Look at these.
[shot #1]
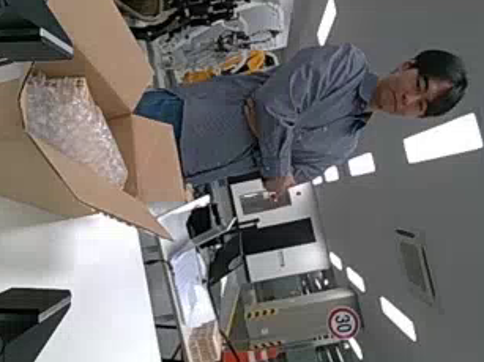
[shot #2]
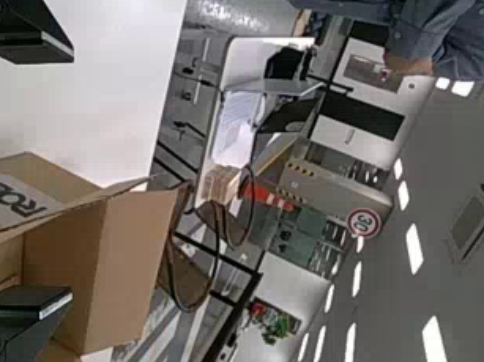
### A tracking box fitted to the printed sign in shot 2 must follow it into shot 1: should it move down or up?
down

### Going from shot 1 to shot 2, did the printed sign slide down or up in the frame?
up

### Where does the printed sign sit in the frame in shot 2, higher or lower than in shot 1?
higher

